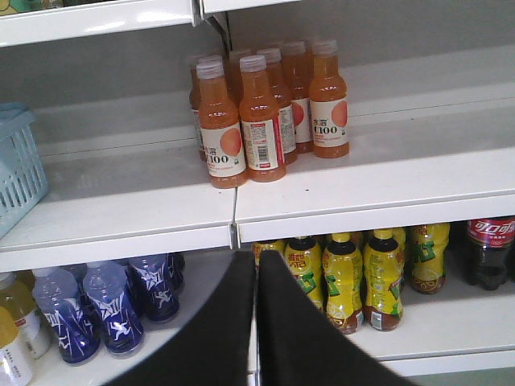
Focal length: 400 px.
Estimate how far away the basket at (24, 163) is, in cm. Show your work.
Real size ~ 18.1 cm
Opposite edges: (24, 105), (24, 215)
Size in pixels = 215 - 105 = 110 px
Distance = focal length * real size / size in pixels = 400 * 18.1 / 110 = 65.8 cm
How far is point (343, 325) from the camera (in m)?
0.72
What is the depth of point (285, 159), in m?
0.70
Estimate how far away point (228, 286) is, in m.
0.09
